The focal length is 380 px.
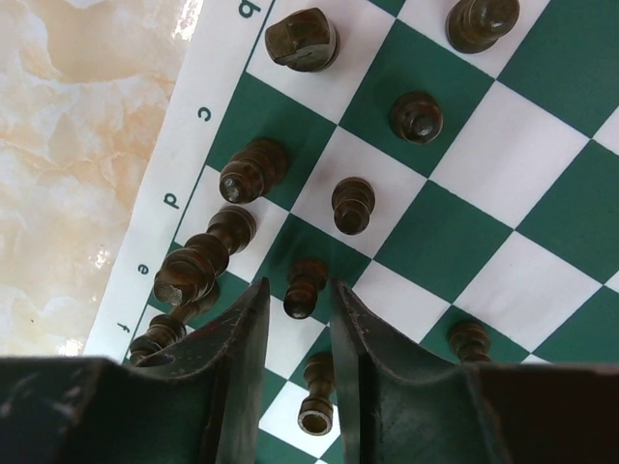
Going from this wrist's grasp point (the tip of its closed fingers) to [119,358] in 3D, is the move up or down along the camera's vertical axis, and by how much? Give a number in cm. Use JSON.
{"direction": "down", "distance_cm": 4.2}

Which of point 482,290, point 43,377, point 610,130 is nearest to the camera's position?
point 43,377

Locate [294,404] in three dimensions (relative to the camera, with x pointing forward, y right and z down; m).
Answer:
(0.182, -0.007, 0.082)

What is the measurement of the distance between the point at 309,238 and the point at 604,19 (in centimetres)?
11.4

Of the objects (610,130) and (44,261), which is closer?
(610,130)

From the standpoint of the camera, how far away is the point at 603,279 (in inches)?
5.38

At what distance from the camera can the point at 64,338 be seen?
19.0cm

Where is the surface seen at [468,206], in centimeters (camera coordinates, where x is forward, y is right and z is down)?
(13.5, 5.7, -1.0)

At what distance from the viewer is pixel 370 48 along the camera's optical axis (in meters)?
0.121

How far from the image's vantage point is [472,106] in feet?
0.403

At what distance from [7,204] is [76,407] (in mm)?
178

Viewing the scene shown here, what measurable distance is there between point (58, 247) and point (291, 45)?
144mm

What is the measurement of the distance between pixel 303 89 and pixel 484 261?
9.1cm

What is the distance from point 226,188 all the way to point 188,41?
0.062 meters

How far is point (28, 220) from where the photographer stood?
0.167m

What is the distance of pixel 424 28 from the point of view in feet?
0.383

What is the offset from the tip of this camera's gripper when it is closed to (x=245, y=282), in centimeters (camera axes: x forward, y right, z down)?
(1.2, -2.3, 0.0)

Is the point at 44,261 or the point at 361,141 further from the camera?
the point at 44,261

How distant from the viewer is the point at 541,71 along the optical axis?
116 millimetres

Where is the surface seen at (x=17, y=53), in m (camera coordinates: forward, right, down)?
(0.139, -0.108, -0.067)

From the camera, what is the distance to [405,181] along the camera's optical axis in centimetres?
13.5

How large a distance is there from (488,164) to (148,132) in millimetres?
124

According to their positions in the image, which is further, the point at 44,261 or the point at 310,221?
the point at 44,261

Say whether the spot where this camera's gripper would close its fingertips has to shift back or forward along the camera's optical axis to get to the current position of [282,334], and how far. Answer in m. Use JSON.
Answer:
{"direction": "forward", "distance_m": 0.019}

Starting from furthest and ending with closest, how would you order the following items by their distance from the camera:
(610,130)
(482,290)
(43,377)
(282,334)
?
1. (282,334)
2. (482,290)
3. (610,130)
4. (43,377)

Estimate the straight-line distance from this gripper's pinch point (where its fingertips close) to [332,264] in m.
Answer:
0.016

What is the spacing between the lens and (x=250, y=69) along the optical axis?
0.129 m
